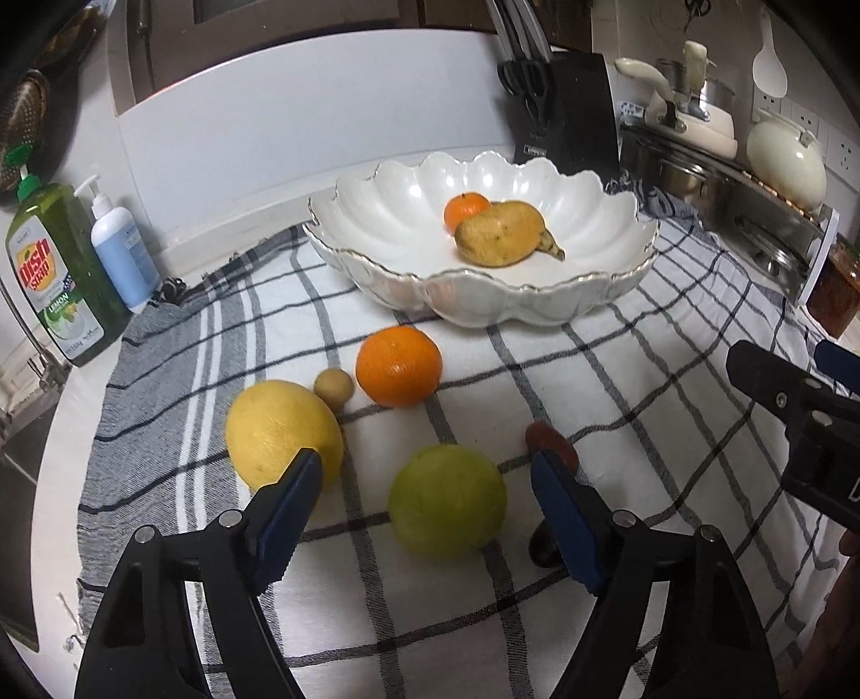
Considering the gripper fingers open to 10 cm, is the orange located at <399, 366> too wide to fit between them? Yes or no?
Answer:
No.
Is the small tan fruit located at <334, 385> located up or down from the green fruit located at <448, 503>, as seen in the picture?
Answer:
Up.
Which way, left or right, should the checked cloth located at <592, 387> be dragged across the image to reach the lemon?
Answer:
Left.
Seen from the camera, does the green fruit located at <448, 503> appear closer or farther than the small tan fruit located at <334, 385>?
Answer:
Closer.
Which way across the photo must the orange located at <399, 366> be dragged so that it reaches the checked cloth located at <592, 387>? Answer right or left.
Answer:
Right.
